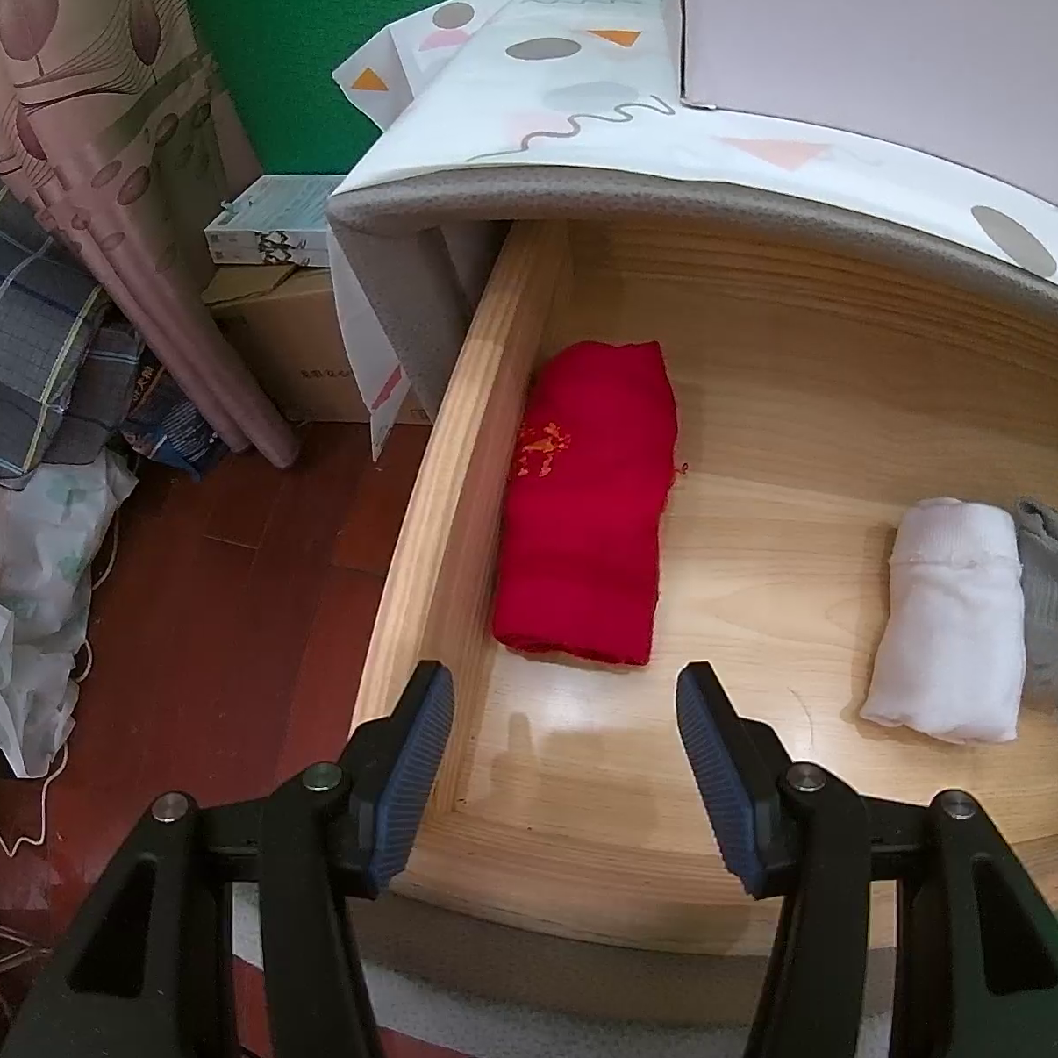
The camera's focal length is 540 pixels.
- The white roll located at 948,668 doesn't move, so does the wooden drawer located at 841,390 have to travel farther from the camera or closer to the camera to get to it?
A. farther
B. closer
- B
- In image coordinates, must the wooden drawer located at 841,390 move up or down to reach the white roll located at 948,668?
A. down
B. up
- A
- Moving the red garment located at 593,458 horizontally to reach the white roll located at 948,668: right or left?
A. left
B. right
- B
